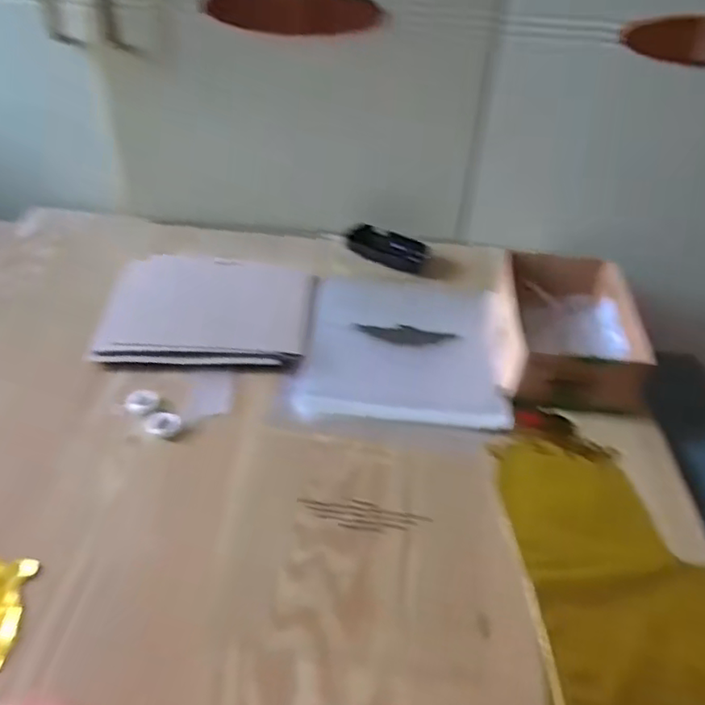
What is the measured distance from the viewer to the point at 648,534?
19.71 inches

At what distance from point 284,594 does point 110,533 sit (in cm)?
14.9

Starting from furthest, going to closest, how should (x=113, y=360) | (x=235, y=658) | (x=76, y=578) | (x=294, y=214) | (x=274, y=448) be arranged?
(x=294, y=214), (x=113, y=360), (x=274, y=448), (x=76, y=578), (x=235, y=658)

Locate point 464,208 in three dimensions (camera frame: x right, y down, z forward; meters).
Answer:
(0.151, -0.195, 0.840)

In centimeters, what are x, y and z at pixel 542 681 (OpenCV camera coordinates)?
(12.8, 22.1, 41.9)

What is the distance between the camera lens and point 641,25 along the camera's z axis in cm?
67.1

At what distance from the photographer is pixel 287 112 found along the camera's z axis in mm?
956

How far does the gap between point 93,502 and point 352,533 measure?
0.21m

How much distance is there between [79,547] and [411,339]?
38.2 cm

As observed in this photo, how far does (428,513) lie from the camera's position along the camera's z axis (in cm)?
51.6

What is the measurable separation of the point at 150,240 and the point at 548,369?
1.629ft

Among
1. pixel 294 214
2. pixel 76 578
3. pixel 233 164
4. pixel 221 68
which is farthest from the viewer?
pixel 294 214

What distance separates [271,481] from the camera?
1.747ft

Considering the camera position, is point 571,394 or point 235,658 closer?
point 235,658

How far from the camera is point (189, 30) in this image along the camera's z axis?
788mm

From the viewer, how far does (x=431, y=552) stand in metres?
0.49

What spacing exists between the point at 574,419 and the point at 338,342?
25.0 cm

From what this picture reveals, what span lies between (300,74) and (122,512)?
70.3cm

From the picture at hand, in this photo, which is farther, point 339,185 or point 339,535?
point 339,185

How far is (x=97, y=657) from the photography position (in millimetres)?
419

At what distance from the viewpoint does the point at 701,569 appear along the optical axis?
48.1 centimetres

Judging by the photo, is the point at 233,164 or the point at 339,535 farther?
the point at 233,164

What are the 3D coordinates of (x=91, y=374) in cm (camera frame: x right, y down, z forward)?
(-26.7, 2.3, 63.6)
